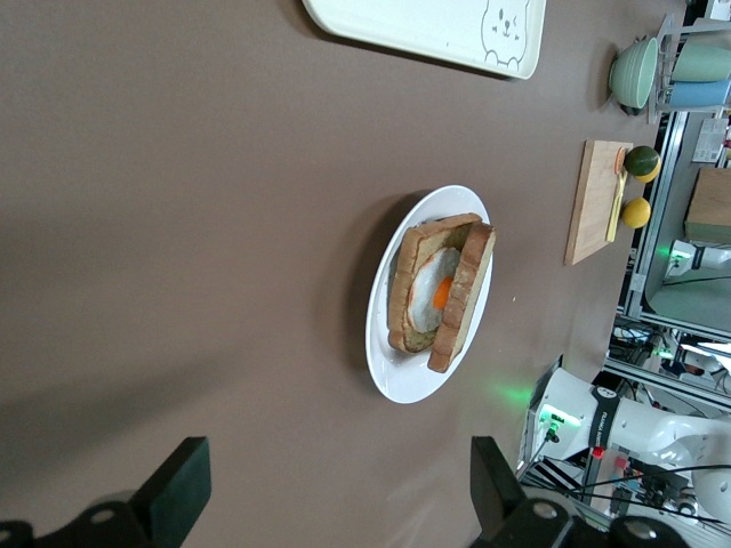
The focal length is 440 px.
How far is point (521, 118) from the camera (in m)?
0.57
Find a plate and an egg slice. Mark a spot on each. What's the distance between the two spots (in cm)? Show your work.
Plate: pixel (402, 376), depth ~ 44.5 cm
Egg slice: pixel (430, 288), depth ~ 41.4 cm
Offset across the image ~ 9.2 cm
Depth offset = 44.5 - 41.4 = 3.1 cm
Distance = sqrt(offset across the image**2 + depth offset**2) = sqrt(9.2**2 + 3.1**2) = 9.7 cm
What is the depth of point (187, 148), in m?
0.25
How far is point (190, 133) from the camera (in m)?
0.25
